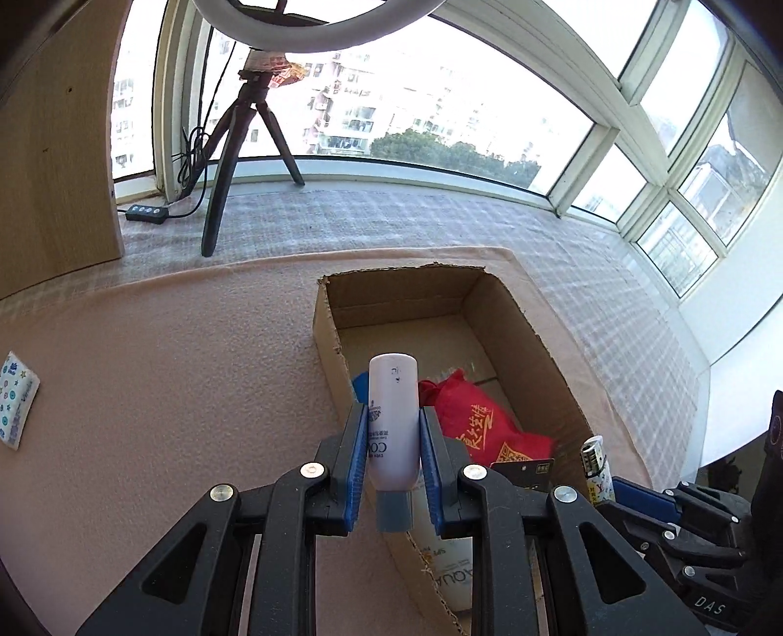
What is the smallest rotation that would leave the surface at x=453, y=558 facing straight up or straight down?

36 degrees

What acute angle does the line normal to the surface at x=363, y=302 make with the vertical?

81 degrees

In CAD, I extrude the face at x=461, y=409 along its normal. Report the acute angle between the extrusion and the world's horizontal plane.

71 degrees

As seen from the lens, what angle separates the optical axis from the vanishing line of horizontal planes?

47 degrees

